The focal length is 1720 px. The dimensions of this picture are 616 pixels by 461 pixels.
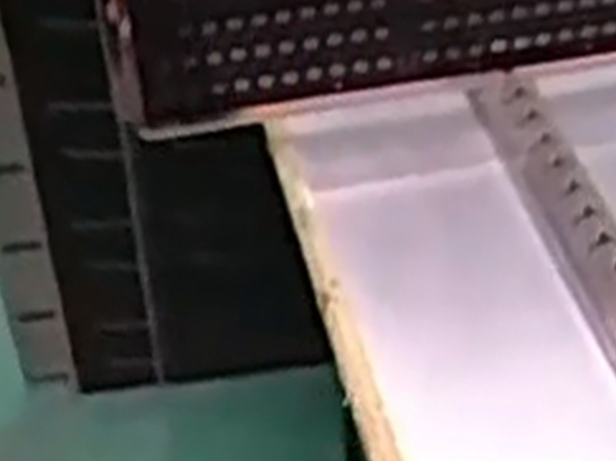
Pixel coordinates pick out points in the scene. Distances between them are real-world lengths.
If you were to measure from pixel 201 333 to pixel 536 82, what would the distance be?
2.122ft

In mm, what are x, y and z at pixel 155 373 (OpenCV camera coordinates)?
(-128, 121, 1465)

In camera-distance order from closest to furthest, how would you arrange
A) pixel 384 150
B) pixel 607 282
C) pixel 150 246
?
pixel 607 282 < pixel 384 150 < pixel 150 246

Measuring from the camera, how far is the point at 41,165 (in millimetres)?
1261

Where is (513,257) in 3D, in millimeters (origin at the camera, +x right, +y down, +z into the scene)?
(96, 12, 797)

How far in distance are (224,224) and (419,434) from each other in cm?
58.1

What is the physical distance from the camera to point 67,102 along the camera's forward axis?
3.965 ft

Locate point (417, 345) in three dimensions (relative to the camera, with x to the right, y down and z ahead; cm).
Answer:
(4.8, 5.1, 76.3)

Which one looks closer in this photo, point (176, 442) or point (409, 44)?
point (409, 44)

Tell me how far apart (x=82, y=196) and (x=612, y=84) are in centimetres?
54.6

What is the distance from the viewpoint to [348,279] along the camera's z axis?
76.0 centimetres

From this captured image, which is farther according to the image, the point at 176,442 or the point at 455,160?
the point at 176,442

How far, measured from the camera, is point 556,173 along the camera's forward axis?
0.77m

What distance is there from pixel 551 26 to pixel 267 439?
59.5 cm

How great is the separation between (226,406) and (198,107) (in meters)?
0.67

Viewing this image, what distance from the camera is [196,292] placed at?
1.41m

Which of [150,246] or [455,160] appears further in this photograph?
[150,246]

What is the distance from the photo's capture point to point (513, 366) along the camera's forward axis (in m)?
0.77

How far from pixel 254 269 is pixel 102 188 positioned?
172mm

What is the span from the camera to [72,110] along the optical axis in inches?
47.84

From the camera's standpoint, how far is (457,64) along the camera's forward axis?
0.84 m

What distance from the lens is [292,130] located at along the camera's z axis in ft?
2.69

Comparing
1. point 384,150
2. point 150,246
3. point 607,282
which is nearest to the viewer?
point 607,282
